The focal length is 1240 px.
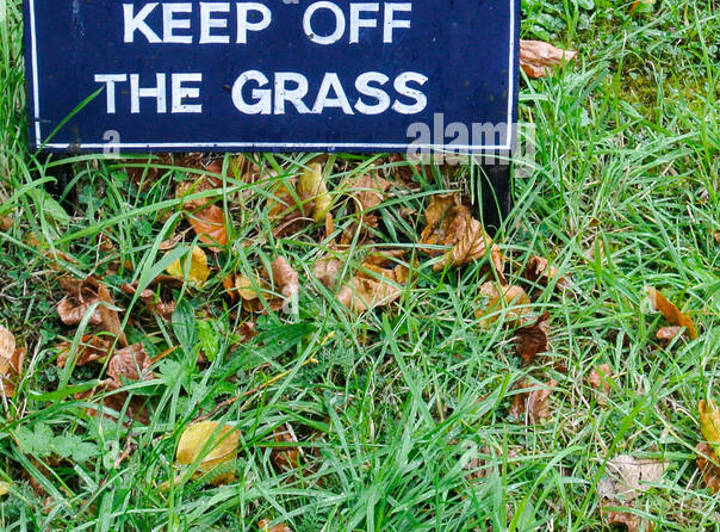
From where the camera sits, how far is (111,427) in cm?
231

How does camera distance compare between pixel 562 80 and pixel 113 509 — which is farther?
pixel 562 80

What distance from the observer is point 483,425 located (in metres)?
2.33

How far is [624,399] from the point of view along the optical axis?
2352 millimetres

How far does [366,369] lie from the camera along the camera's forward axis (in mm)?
2403

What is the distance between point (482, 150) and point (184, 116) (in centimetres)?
59

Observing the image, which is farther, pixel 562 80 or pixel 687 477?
pixel 562 80

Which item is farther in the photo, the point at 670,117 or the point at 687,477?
the point at 670,117

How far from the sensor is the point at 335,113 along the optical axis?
2.46 m

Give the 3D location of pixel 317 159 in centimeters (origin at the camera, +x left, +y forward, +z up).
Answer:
(9, 261, 22)

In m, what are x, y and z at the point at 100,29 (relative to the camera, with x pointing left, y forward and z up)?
(0.50, 2.43, 0.46)

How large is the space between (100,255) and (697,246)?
4.01 feet

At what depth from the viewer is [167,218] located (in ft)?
8.43

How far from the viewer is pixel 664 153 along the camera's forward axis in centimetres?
266

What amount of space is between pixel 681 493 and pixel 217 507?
32.7 inches

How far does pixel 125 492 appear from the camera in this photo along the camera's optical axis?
2.22m

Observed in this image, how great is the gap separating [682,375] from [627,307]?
0.59ft

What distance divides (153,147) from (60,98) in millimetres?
199

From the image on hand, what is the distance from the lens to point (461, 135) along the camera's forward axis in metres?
2.45

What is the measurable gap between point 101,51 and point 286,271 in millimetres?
555

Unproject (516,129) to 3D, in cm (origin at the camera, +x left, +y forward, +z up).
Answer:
(-32, 251, 28)
